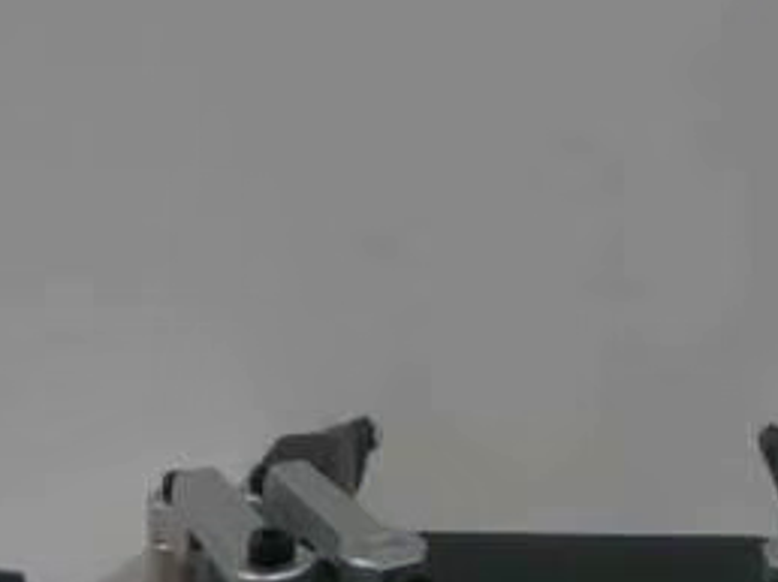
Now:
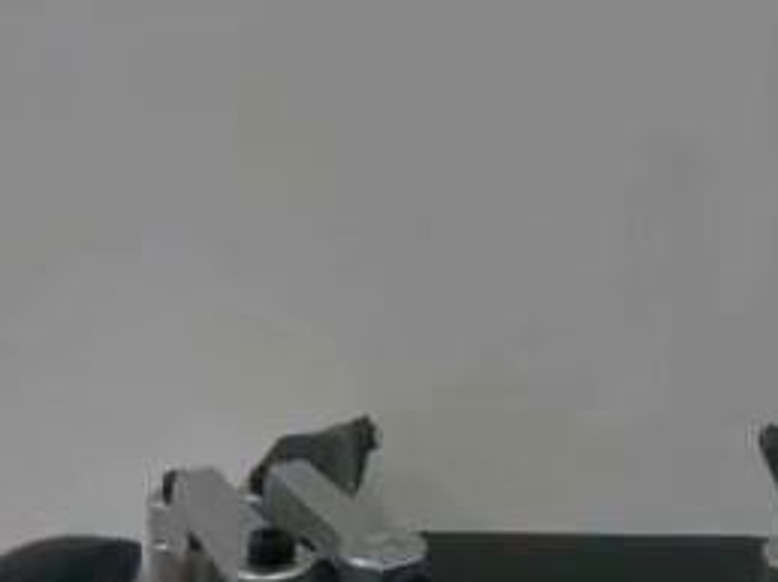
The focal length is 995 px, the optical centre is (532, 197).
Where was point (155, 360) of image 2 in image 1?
[56, 377]
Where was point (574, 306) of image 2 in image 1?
[498, 327]
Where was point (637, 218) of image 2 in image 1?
[564, 238]
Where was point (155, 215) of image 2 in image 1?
[60, 224]
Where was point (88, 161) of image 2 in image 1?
out of view
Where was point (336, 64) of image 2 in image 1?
[255, 71]
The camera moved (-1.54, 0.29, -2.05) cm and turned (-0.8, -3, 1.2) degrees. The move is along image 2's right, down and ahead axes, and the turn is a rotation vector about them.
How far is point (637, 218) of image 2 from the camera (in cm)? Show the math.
Match in image 1: (564, 238)
Lens distortion: small
With the camera's turn undone = (564, 238) rotated by (0.8, 3, -1.2) degrees = (617, 223)
Parallax in x = 617 - 637 = -20 px
Pixels from centre = 617 - 532 = 85 px
Depth = (focal length * move right - pixels from centre * move ahead) / parallax = (995 * (-1.54) - 85 * (-2.05)) / (-20) = (-1532.3 - (-174.25)) / (-20) = -1358.05 / (-20) = 67.9 cm
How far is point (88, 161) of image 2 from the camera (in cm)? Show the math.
Match in image 1: out of view, so can't triangulate
Depth by eye: about 70.7 cm
